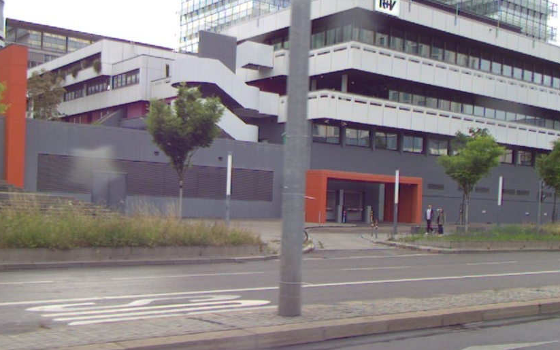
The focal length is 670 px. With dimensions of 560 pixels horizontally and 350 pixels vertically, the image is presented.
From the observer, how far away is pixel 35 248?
696 inches

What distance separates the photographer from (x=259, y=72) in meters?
58.3

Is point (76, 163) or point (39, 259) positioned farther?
point (76, 163)

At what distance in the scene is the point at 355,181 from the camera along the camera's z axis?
57477mm

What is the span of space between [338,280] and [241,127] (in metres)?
38.8

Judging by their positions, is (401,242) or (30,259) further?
(401,242)

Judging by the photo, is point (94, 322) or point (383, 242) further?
point (383, 242)

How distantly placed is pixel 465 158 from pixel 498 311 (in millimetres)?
25699

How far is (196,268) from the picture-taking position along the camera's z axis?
1629cm

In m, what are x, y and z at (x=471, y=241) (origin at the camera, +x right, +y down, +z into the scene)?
(8.28, 2.85, 30.58)

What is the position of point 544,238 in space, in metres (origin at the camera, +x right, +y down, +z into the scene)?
(12.94, 3.11, 35.17)

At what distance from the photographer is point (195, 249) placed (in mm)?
21230

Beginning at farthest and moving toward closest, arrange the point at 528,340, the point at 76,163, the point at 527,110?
the point at 527,110 > the point at 76,163 > the point at 528,340

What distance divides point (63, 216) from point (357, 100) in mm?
38788

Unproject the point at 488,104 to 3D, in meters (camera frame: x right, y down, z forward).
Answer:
(21.82, -7.17, 75.52)

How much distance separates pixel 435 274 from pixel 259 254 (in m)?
6.96

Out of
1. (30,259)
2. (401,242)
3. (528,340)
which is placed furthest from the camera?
(401,242)

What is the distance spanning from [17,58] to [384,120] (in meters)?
31.0

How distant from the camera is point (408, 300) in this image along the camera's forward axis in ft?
32.4

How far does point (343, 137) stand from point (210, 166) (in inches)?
542

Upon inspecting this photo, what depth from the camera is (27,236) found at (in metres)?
17.7

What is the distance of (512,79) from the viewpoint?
68376 millimetres

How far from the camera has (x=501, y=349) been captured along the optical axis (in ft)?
24.7
